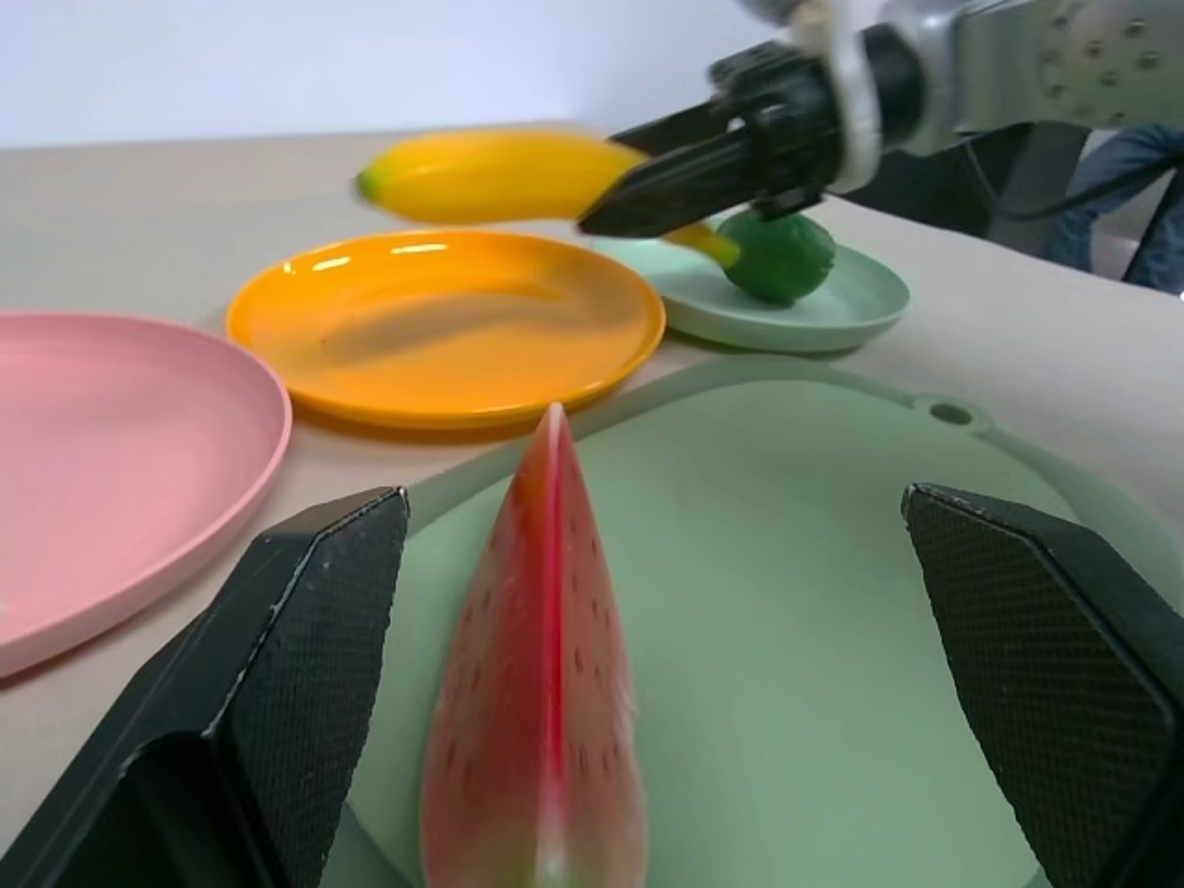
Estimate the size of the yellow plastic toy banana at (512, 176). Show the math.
Actual span ~ 9.5 cm
Endpoints: (357, 176), (618, 176)
Span in pixels = 618 - 357 = 261 px
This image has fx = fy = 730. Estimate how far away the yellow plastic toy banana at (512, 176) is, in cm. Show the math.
Distance = focal length * actual span / span in pixels = 730 * 9.5 / 261 = 26.6 cm
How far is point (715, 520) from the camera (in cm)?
25.2
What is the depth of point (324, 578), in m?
0.073
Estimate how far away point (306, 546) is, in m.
0.072
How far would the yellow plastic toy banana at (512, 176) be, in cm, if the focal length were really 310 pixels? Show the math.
Distance = focal length * actual span / span in pixels = 310 * 9.5 / 261 = 11.3 cm
